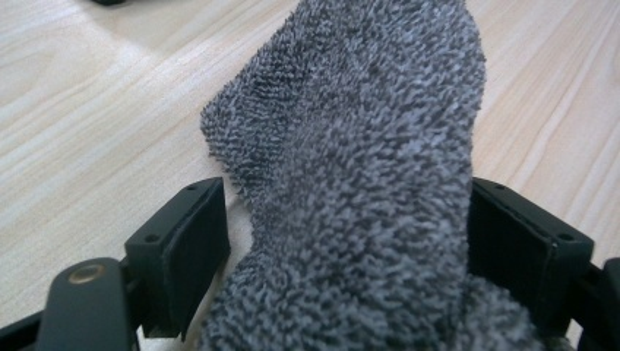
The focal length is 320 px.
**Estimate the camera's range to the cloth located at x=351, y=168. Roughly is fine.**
56 mm.

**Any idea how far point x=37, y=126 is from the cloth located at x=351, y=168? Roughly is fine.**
125 mm.

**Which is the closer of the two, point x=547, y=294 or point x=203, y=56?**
Point x=547, y=294.

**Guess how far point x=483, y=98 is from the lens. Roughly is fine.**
142 mm.

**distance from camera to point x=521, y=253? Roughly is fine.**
71 mm.

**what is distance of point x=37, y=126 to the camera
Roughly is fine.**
116 mm.

